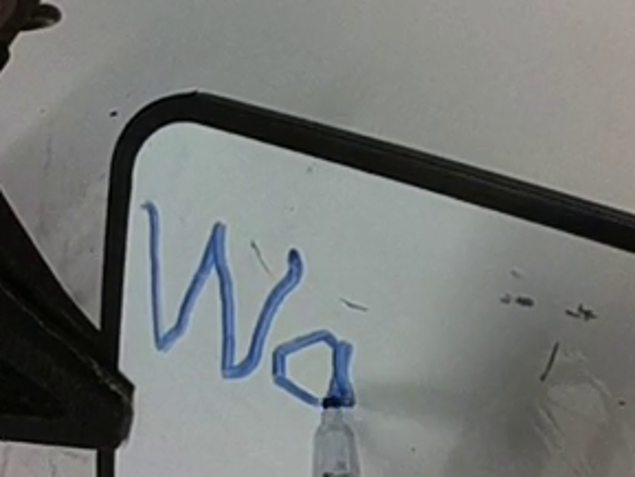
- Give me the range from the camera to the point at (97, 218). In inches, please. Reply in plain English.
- The depth of the point at (97, 218) is 15.7 in.
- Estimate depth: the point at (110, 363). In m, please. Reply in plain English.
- The point at (110, 363) appears at a camera distance of 0.179 m.
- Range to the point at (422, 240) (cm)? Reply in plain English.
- From where the picture was taken, the point at (422, 240) is about 13.8 cm away.
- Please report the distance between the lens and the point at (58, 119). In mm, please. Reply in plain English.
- From the viewpoint of this photo, the point at (58, 119) is 454 mm away.
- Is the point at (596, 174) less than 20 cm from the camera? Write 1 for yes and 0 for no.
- 0
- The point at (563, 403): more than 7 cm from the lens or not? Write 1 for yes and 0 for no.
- 1
